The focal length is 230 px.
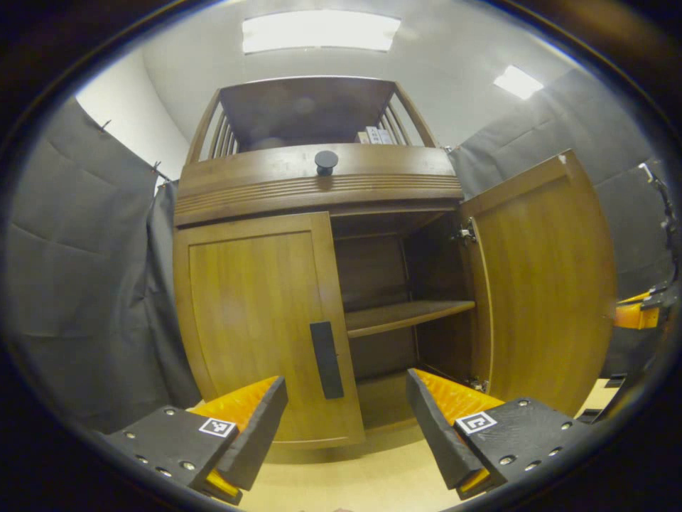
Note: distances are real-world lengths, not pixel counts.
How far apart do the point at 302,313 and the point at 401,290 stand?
0.545m

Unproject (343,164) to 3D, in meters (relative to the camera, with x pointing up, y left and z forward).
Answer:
(0.209, -0.006, 0.426)

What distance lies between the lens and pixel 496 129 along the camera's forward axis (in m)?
0.646

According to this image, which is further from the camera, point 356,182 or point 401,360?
point 401,360

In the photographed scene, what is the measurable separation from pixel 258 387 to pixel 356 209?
1.204 ft

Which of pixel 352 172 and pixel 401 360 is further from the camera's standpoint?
pixel 401 360

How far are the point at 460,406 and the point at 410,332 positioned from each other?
799mm

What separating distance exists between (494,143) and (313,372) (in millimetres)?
1072

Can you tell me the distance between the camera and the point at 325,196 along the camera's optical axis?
0.402 metres

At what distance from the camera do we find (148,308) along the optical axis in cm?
88.9

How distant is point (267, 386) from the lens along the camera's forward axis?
0.423ft

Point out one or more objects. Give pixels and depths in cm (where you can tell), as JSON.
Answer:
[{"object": "round knob", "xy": [327, 161], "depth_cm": 38.9}, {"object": "inner shelf", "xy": [408, 316]}, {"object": "dark vertical handle", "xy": [327, 350], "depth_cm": 34.0}, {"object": "brown wooden shoe cabinet", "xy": [315, 185], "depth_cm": 40.4}]

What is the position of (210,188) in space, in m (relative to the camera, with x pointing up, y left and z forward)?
(0.150, 0.250, 0.369)

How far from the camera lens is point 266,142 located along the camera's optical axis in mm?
937

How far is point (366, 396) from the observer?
55.6 centimetres

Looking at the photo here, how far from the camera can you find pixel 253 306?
341 millimetres

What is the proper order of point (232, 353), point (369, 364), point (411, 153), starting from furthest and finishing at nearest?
point (369, 364), point (411, 153), point (232, 353)

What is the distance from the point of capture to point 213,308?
325mm
